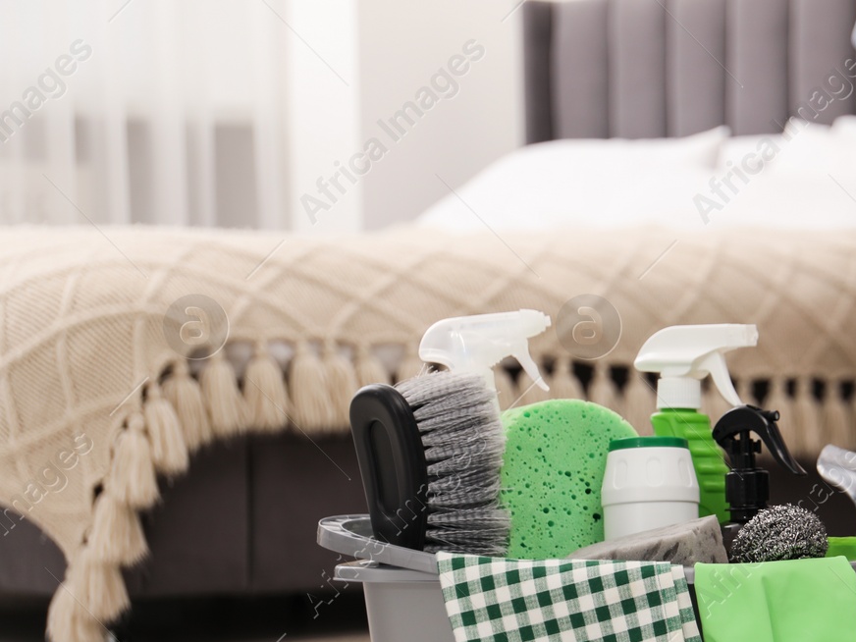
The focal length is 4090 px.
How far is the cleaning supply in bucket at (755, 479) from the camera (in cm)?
350.8
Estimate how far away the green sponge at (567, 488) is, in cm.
348.7
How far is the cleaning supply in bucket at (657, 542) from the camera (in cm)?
341.6
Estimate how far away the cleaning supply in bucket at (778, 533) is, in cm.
343.0
